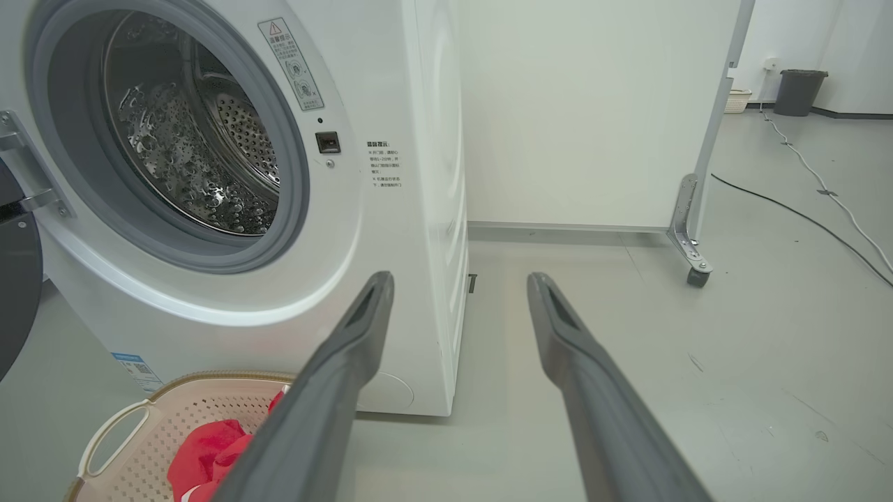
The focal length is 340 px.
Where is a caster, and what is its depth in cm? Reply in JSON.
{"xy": [699, 277], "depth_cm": 79.3}
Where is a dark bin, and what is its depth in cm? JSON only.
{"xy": [801, 81], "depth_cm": 215.8}
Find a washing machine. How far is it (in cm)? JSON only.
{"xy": [231, 130], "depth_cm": 68.3}
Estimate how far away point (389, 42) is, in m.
0.26
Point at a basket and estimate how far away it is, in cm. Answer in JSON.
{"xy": [212, 396], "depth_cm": 50.2}
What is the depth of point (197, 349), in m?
0.51
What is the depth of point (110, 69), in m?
0.39
